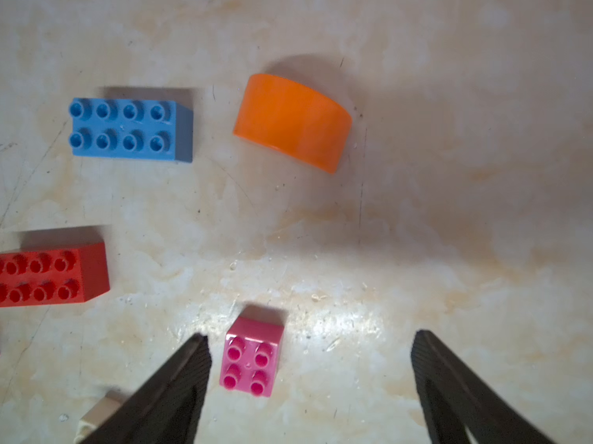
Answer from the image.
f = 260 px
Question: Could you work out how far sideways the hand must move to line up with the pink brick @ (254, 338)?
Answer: left by 3.3 cm

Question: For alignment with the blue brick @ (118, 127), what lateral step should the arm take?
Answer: left by 11.7 cm

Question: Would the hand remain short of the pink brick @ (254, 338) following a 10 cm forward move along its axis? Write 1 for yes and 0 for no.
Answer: 0

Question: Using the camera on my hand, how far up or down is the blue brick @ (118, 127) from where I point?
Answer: up by 5.5 cm

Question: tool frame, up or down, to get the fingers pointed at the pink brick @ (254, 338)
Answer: down

